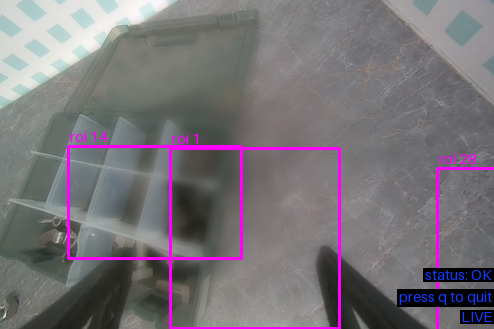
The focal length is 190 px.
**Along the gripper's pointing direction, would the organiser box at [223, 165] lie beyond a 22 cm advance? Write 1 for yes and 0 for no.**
0

